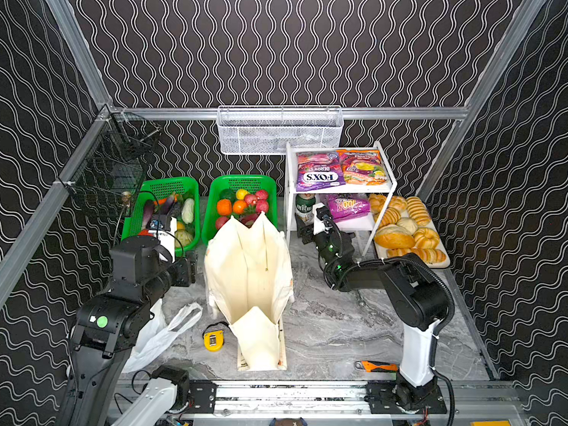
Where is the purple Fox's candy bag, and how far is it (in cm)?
(313, 170), 79.5 cm
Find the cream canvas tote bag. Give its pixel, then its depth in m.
(248, 273), 0.989 m
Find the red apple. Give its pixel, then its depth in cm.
(261, 205), 114.0 cm
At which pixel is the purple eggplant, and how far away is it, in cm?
(149, 207), 116.3 cm
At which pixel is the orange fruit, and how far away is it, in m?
(224, 207), 1.128 m
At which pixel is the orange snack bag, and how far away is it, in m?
(365, 167), 0.800 m
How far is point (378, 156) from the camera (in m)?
0.847
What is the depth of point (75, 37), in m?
0.764
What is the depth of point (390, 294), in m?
0.577
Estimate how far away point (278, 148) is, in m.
0.921
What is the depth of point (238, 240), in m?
0.868
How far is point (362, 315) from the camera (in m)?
0.907
